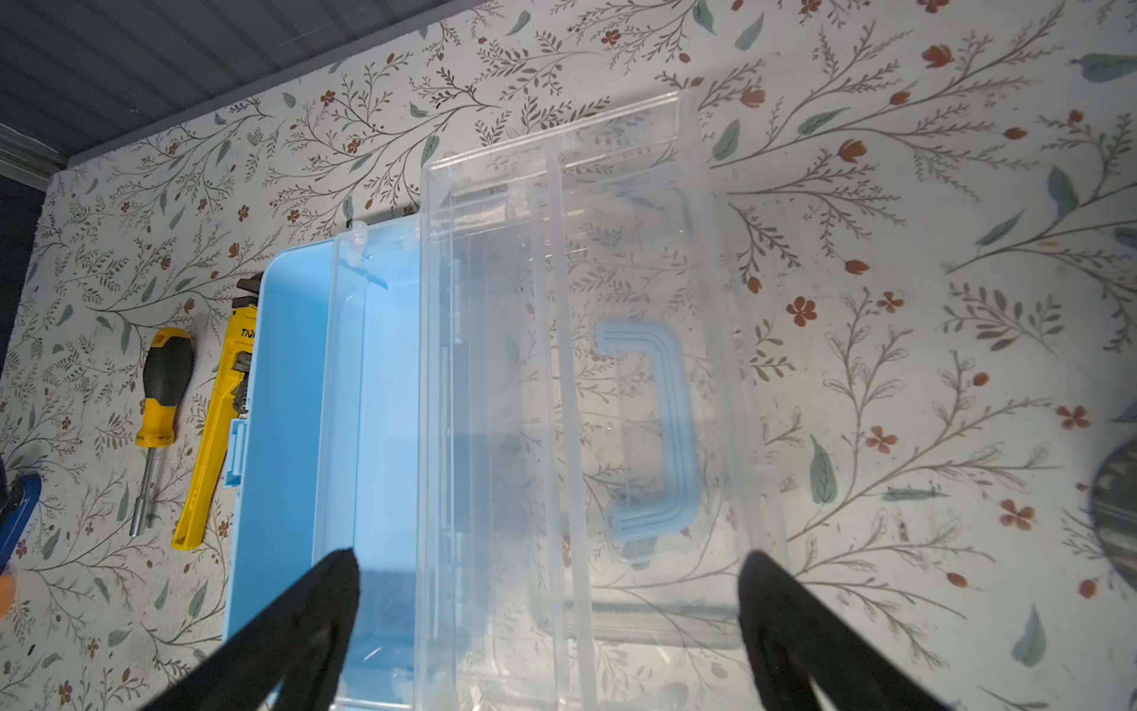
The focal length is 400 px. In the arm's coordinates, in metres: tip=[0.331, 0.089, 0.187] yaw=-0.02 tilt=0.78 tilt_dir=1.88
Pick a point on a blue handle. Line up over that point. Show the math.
Blue handle: at (653, 516)
Where the gripper would land: (626, 503)
Gap right in the image: about 0.016 m
Gap up in the image: about -0.008 m
Image right, in the arm's axes = (cos(yaw), sin(yaw)) = (cos(-0.02), sin(-0.02)) = (1.000, -0.020)
Image up, in the arm's axes = (-sin(yaw), cos(yaw)) = (0.020, 1.000)
Move = gap right * image right + gap up * image up = 0.016 * (1.000, -0.020) + (-0.008) * (0.020, 1.000) = (0.016, -0.008) m
Goal = tip + move = (0.331, 0.089) + (0.016, -0.008) = (0.347, 0.081) m
Length of the move = sqrt(0.016^2 + (-0.008)^2) = 0.018 m
Lined up before the move (within 0.02 m)? 0.018 < 0.02, so yes
